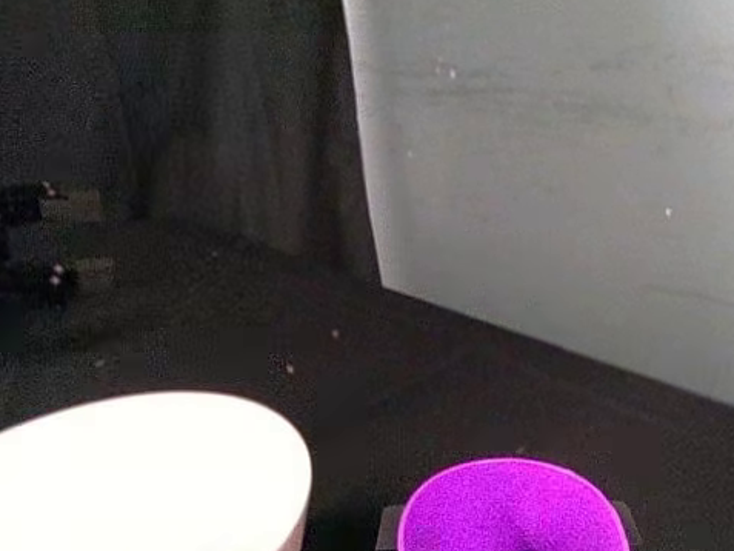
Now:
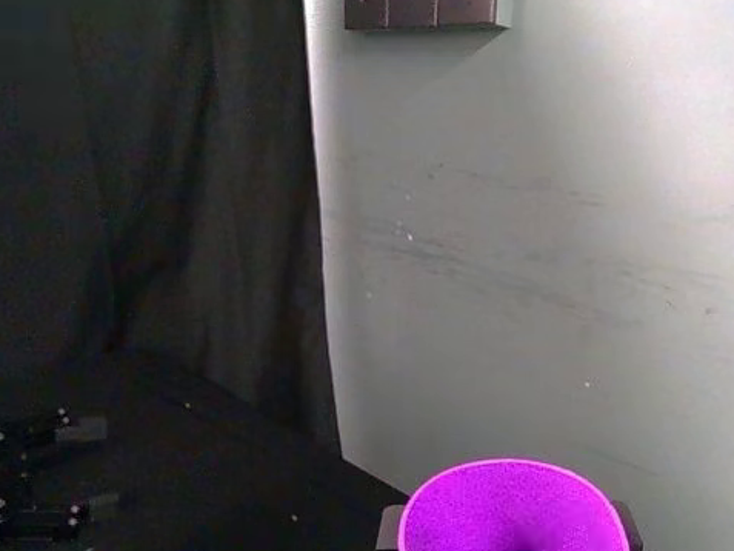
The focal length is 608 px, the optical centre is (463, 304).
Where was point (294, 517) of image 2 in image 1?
[335, 333]
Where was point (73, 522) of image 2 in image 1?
[55, 281]
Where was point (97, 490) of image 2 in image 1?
[113, 318]
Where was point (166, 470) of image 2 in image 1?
[190, 302]
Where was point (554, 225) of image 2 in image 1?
[623, 19]
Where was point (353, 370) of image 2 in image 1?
[398, 244]
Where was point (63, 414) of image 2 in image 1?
[49, 187]
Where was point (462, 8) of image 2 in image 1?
out of view
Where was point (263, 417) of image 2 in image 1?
[299, 259]
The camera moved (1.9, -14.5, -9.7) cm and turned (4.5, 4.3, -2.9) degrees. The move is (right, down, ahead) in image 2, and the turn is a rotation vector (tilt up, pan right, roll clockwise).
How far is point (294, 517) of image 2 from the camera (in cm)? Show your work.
In image 1: (335, 333)
Lens distortion: small
Corrected for the turn = (335, 333) rotated by (-4.5, -4.3, 2.9) degrees = (283, 374)
Shift in y = 374 − 517 = -143 px
Pixels from centre = 374 − 304 = 70 px
Depth = (focal length × move down − pixels from centre × move ahead) / shift = (608 × (-14.5) − 70 × (-9.7)) / (-143) = (-8816 − (-679)) / (-143) = -8137 / (-143) = 56.9 cm
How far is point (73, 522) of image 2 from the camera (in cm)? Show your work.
In image 1: (55, 281)
Lens distortion: small
Corrected for the turn = (55, 281) rotated by (-4.5, -4.3, 2.9) degrees = (-14, 306)
Shift in y = 306 − 522 = -216 px
Pixels from centre = 306 − 304 = 2 px
Depth = (focal length × move down − pixels from centre × move ahead) / shift = (608 × (-14.5) − 2 × (-9.7)) / (-216) = (-8816 − (-19.4)) / (-216) = -8796.6 / (-216) = 40.7 cm
